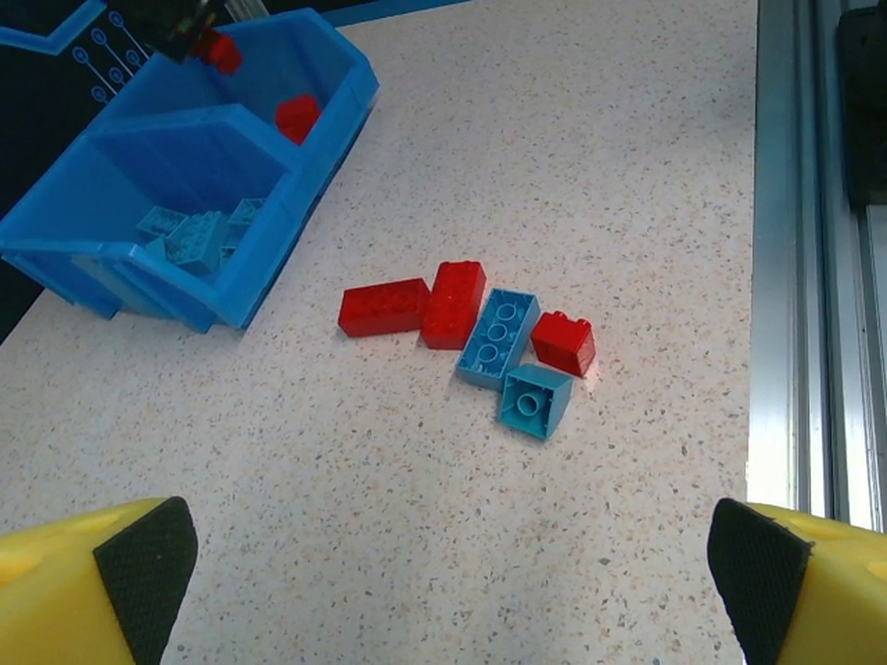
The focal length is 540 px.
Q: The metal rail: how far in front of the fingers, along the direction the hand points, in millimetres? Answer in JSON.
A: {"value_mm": 241}
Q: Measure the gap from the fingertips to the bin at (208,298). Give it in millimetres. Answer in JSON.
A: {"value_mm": 360}
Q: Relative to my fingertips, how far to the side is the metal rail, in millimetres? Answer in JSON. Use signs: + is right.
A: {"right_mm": 223}
